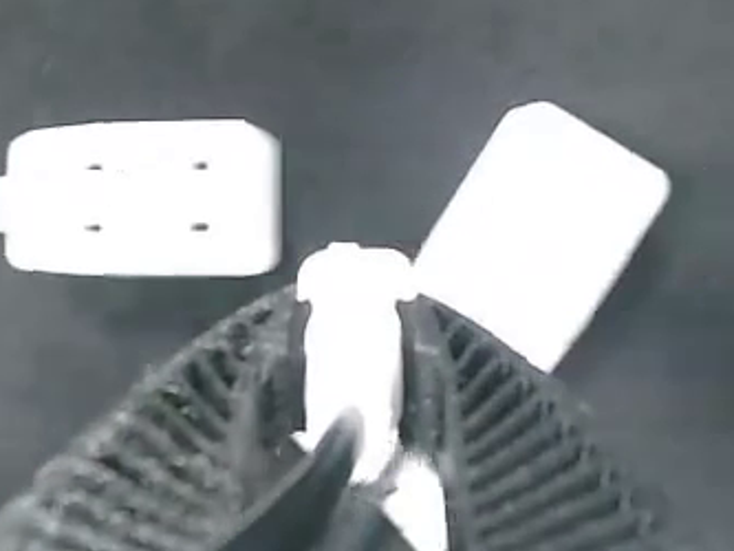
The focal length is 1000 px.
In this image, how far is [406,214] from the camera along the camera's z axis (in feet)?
0.663

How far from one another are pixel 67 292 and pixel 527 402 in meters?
0.134

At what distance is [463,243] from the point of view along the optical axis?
0.184 m

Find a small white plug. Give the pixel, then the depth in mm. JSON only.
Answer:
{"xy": [351, 349], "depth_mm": 122}

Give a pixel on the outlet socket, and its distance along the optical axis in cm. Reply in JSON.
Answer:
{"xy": [137, 199], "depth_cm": 19.3}

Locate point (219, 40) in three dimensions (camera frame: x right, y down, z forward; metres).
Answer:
(-0.031, -0.050, 0.211)

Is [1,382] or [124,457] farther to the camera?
[1,382]

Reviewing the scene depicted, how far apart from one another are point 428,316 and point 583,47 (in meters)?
0.094

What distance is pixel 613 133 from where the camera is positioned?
195 millimetres

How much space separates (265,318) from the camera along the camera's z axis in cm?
12.4

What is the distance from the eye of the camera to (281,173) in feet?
0.679

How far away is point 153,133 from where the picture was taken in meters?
0.193

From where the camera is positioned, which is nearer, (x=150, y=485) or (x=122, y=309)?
(x=150, y=485)

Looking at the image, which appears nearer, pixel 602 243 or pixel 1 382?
pixel 602 243

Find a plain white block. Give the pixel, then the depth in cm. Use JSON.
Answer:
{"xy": [543, 230], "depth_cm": 18.1}

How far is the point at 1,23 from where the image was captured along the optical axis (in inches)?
8.66

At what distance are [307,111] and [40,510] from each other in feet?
0.418

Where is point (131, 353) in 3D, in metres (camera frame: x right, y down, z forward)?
(-0.049, 0.016, 0.211)

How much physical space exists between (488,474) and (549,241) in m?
0.090

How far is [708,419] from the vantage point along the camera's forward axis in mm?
190
